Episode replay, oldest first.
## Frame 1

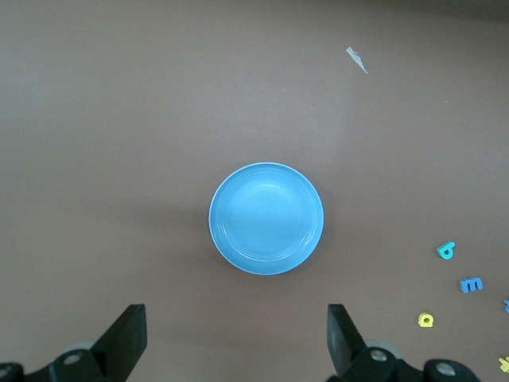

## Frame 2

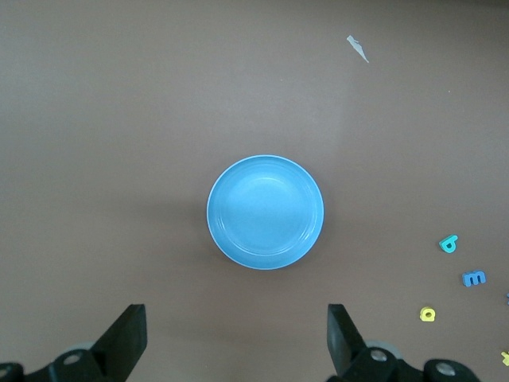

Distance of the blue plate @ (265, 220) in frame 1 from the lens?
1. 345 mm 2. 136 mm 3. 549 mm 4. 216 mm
3
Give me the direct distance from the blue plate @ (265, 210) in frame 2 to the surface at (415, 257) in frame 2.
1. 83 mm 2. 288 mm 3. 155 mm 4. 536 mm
2
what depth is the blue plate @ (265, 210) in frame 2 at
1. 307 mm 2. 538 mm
2
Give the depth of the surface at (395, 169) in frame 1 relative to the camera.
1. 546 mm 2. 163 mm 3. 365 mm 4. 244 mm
1
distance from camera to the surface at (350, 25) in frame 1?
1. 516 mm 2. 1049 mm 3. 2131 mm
1
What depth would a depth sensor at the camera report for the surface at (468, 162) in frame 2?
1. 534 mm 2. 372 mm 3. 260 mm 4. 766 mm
1
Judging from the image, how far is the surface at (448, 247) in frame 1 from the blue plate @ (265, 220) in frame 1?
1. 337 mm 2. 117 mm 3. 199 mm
1
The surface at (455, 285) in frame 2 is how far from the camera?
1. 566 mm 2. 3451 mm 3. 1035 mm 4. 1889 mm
1
